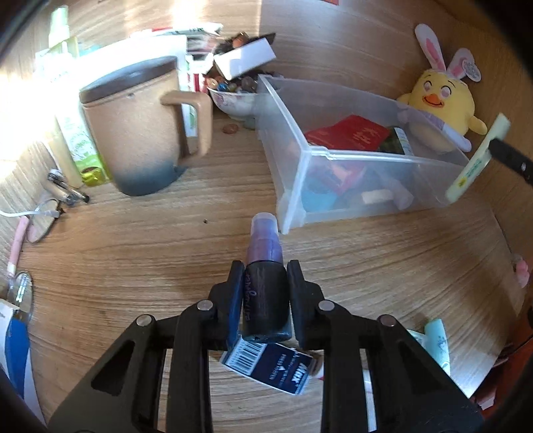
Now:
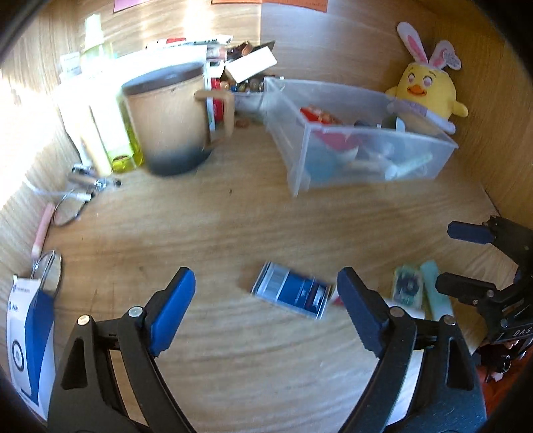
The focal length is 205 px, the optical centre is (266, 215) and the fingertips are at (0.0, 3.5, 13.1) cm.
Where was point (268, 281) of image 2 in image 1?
[241, 351]
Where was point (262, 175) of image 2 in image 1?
[246, 201]
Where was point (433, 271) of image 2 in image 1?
[439, 331]
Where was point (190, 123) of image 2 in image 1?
[156, 134]
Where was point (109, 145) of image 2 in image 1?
[76, 155]
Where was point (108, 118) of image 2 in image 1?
[73, 125]
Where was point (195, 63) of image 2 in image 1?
[169, 56]
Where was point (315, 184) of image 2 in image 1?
[311, 218]
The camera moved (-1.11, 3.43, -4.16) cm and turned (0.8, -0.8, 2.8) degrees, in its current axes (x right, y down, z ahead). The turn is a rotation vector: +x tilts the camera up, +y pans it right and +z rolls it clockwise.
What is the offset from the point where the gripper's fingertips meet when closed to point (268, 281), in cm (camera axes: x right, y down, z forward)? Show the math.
Match in image 1: (241, 351)
Lens distortion: too large to triangulate
Estimated depth ≈ 13.9 cm
Right of the camera ≈ 0.2 cm
Down from the camera ≈ 4.7 cm
From the fingertips = (right, down, depth) - fingertips = (0.2, 4.7, 13.9) - (0.0, 3.5, 13.1) = (0.2, 1.2, 0.8) cm
Between the fingers? maybe
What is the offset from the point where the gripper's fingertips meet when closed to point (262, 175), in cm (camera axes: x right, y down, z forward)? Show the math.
Match in image 1: (246, 201)
Lens distortion: small
Corrected for the turn = (246, 201) rotated by (-0.8, 0.8, -2.8) degrees = (248, 205)
Shift in y = 205 - 175 = 30 px
Pixels from centre = 205 - 215 = -10 px
Depth = (focal length × move down - pixels from centre × move ahead) / shift = (205 × 3.43 - (-10) × (-4.16)) / 30 = (703.15 - 41.6) / 30 = 661.55 / 30 = 22.1 cm
Right of the camera = (x - centre x) × depth / focal length = (262 - 266) × 22.1 / 205 = -0.4 cm
Down from the camera = (y - centre y) × depth / focal length = (175 - 215) × 22.1 / 205 = -4.3 cm
From the fingertips = (right, down, depth) - fingertips = (-0.4, -4.3, 22.1) - (0.0, 3.5, 13.1) = (-0.4, -7.8, 9.0) cm
Between the fingers? no
